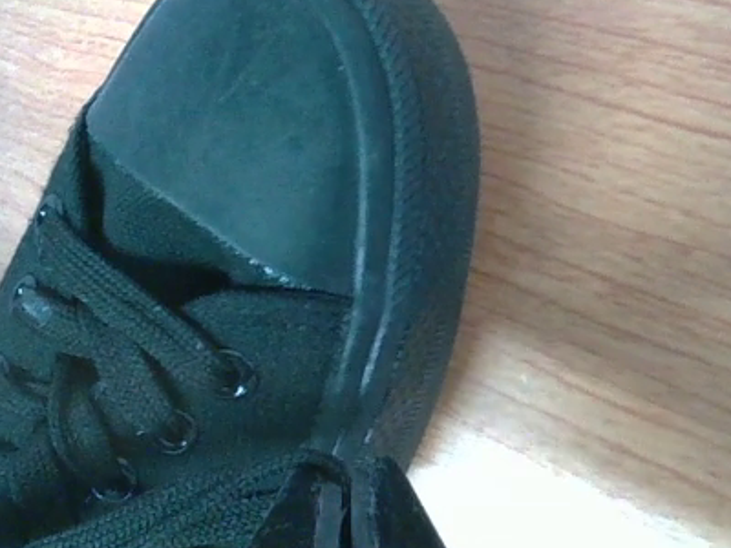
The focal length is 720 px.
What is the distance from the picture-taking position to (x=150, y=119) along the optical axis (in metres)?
0.117

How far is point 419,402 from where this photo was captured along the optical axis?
0.127m

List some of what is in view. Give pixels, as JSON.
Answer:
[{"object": "lace", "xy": [119, 525]}]

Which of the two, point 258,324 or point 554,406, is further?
point 554,406

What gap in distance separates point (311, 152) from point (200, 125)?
20mm

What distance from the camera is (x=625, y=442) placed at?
0.426 feet

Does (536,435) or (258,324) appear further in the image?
(536,435)

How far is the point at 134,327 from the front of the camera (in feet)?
0.389

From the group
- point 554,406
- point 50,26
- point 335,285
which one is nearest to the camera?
point 335,285

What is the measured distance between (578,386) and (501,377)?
1.4 centimetres

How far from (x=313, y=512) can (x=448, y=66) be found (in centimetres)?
7.1

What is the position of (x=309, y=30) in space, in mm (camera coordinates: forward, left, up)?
(105, 8, 36)

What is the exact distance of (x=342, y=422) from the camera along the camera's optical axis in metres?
0.116

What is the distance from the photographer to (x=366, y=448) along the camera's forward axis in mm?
120

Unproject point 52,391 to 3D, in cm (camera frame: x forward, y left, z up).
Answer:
(12.3, 5.5, -2.1)

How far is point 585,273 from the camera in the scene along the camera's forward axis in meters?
0.133

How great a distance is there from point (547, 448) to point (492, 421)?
0.011 m

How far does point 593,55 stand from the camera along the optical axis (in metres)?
0.132
